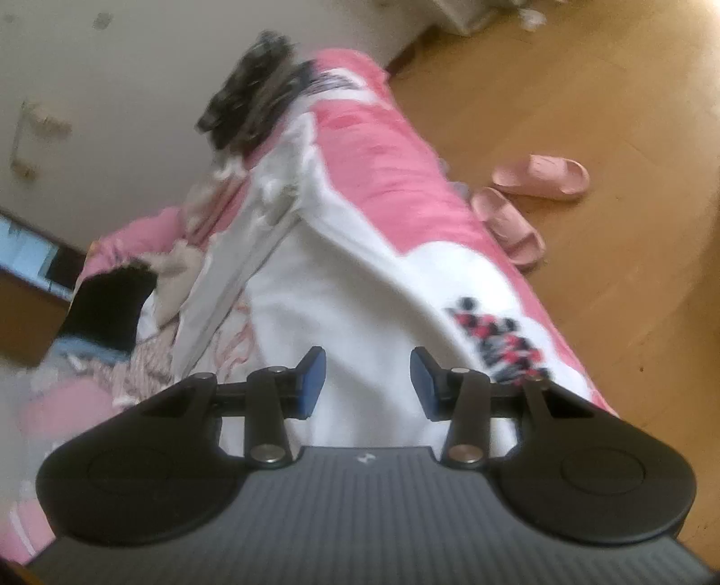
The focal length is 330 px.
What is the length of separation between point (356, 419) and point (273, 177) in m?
0.354

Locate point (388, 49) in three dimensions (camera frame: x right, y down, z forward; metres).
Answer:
(0.107, -1.184, 1.401)

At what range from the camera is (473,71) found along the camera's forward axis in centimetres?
104.3

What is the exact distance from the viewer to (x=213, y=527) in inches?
1.49

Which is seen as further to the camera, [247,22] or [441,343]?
[247,22]

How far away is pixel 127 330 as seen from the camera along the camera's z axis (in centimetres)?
55.4

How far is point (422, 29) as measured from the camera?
133.7cm

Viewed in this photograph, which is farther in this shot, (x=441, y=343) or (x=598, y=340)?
(x=598, y=340)

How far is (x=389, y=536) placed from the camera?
1.55 inches

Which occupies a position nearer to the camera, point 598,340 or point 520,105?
point 598,340

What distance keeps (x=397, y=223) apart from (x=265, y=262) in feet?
0.627

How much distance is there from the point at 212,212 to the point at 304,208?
0.422 meters

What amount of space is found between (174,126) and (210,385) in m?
1.796

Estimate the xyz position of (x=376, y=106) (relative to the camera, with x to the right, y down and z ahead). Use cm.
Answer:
(1.5, -27.9, 47.9)

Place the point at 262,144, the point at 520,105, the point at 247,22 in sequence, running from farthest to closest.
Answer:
the point at 247,22, the point at 520,105, the point at 262,144

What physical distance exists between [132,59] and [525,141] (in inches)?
66.59

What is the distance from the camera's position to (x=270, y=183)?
0.436 metres

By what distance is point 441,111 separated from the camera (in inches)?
42.58

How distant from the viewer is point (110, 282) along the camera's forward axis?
0.646 meters

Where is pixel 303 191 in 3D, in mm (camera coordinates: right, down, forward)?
(-67, -99, 347)

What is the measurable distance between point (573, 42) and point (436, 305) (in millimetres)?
1180

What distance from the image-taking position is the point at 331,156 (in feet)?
1.204

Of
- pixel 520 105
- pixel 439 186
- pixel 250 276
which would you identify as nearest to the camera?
pixel 439 186
